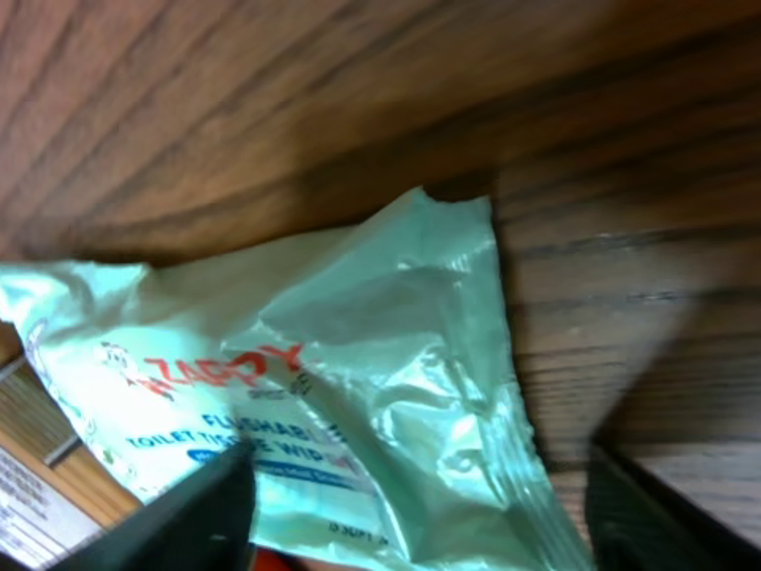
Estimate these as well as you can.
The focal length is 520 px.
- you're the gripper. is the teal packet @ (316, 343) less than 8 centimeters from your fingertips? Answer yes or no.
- Yes
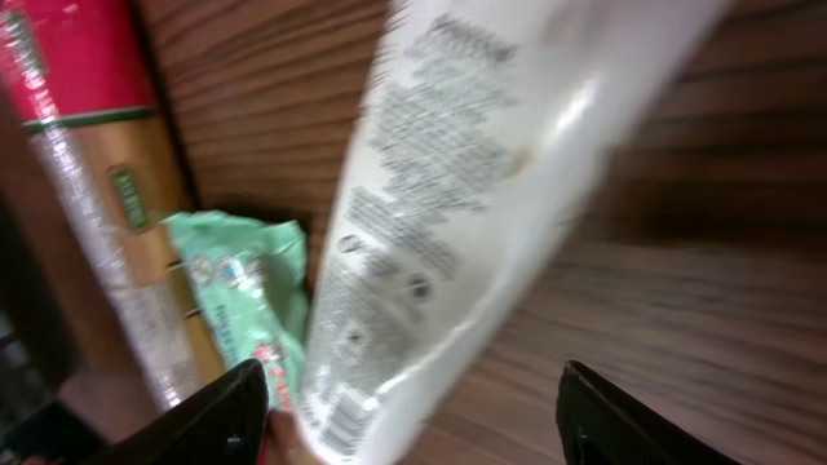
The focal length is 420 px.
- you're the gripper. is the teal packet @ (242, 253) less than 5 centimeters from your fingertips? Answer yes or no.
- No
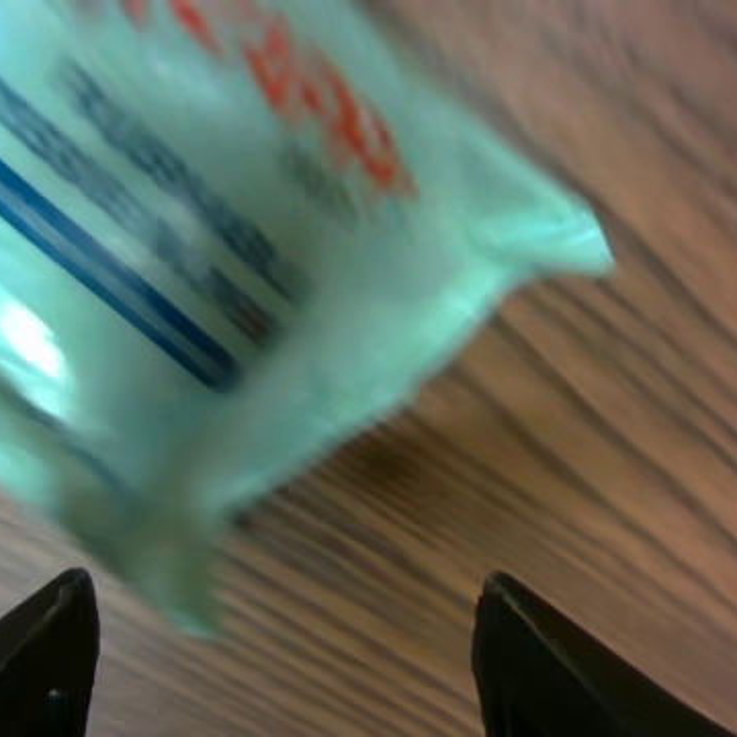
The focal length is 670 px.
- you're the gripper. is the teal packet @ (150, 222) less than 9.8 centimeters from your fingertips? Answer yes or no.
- Yes
